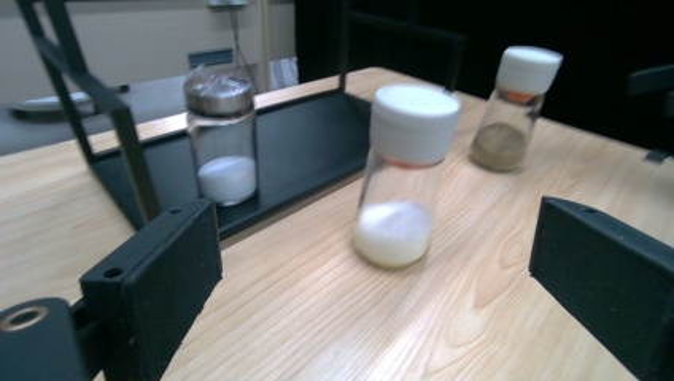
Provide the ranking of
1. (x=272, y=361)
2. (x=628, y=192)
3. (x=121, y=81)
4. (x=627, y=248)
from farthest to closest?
(x=121, y=81) → (x=628, y=192) → (x=272, y=361) → (x=627, y=248)

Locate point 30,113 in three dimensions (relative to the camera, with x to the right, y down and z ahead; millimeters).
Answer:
(-1675, -427, 1875)

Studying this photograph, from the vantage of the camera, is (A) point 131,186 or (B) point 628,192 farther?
(B) point 628,192

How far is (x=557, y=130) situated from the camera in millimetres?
553

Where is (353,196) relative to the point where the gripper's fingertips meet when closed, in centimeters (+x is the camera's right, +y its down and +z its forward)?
(0.8, -0.2, 25.0)

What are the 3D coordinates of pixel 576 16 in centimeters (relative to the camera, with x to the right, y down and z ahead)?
(43.6, -31.9, 62.5)

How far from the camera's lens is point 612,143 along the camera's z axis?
0.522m

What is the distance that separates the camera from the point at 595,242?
0.248 ft

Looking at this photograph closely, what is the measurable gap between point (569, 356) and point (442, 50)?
0.818 metres

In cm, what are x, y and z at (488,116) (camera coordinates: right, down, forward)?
(17.8, -8.8, 40.3)

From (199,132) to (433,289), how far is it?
0.223 meters

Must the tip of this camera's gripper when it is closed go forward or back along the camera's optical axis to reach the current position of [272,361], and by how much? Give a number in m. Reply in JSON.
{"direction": "forward", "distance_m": 0.097}

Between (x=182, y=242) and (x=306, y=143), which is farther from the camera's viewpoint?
(x=306, y=143)

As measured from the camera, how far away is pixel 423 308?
24.9 centimetres

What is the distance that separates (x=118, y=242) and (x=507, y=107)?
40.8 centimetres

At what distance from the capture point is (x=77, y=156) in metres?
0.395

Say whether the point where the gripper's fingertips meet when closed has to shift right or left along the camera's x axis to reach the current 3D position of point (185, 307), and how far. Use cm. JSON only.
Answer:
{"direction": "left", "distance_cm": 4.3}

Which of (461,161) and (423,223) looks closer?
(423,223)

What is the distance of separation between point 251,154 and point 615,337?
11.08 inches

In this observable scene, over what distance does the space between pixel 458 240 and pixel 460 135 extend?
244 millimetres

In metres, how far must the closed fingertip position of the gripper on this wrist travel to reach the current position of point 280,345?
0.147

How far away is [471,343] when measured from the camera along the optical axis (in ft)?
0.751

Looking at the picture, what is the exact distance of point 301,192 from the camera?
336 mm

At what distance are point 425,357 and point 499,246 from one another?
0.459 ft

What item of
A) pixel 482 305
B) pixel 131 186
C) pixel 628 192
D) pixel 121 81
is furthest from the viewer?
pixel 121 81

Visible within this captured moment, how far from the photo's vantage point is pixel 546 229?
92 millimetres

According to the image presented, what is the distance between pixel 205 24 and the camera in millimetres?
1520
